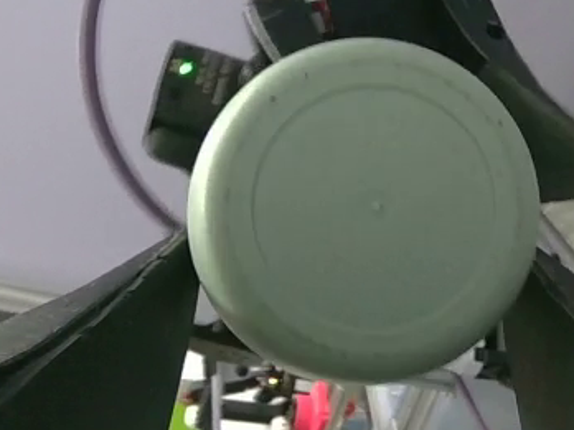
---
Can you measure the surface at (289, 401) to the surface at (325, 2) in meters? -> 1.495
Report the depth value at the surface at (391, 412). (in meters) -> 1.208
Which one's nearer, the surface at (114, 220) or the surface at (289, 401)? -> surface at (114, 220)
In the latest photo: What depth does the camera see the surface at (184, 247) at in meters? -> 0.140
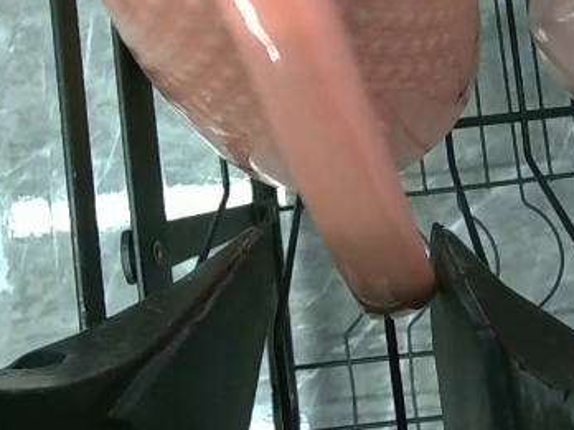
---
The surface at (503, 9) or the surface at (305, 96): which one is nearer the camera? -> surface at (305, 96)
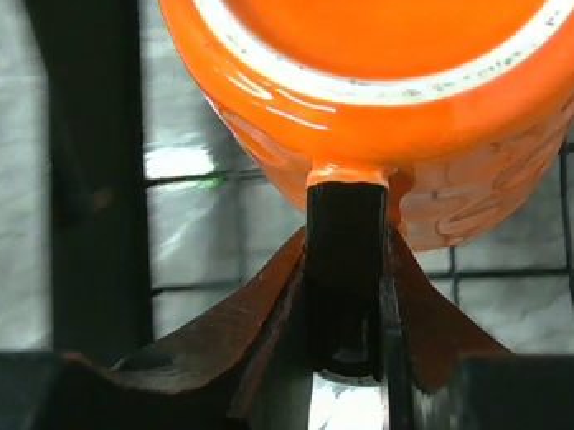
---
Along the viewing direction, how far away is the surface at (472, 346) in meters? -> 0.082
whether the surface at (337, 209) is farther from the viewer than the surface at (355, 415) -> No
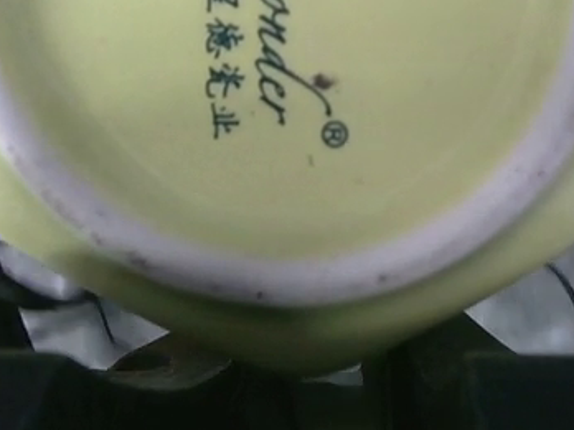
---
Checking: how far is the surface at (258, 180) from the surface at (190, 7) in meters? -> 0.022
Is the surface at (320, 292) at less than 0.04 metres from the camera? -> No
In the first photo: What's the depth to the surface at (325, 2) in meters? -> 0.244
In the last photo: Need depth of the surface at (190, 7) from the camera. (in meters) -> 0.076
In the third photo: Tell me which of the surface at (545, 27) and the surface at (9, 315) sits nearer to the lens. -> surface at (545, 27)
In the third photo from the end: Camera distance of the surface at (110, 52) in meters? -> 0.408
